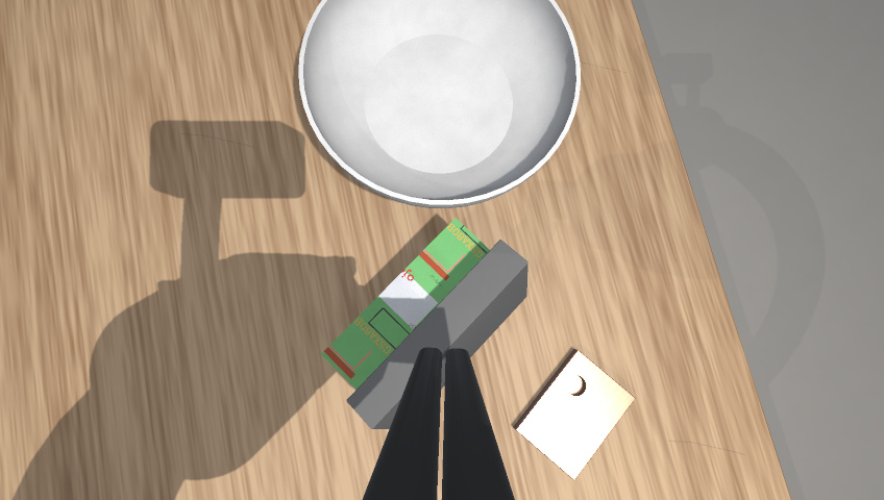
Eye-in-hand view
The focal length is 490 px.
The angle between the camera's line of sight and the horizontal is 80 deg.
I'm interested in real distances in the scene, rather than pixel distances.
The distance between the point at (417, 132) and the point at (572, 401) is 0.21 m.
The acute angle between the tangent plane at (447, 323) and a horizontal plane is 15 deg.
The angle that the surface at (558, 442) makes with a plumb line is 90 deg.
